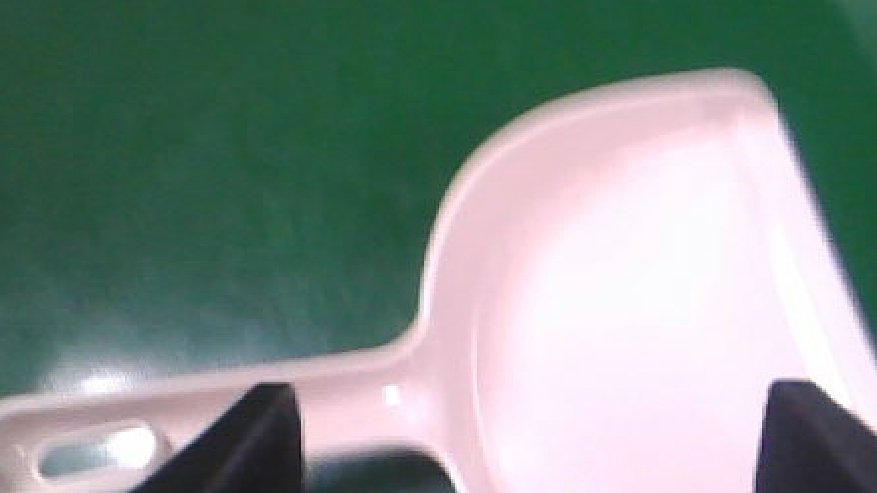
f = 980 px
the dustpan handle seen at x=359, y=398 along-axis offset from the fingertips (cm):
14.9
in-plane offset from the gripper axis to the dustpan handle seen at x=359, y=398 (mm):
50 to the left / 89 down
